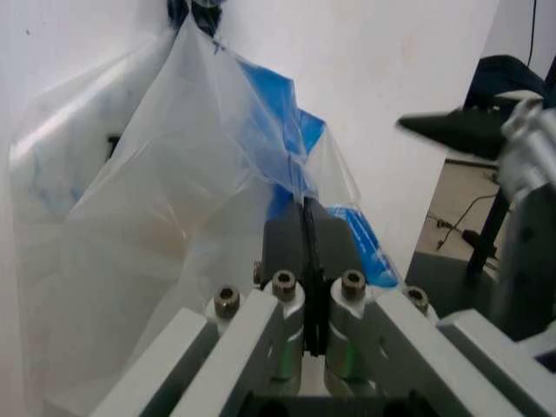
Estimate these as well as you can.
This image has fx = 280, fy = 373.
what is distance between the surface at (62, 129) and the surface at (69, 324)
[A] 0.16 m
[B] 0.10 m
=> [A] 0.16 m
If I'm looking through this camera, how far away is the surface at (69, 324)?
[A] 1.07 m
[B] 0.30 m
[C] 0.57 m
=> [B] 0.30 m
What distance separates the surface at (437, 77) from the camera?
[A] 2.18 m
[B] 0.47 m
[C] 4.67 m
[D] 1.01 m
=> [B] 0.47 m
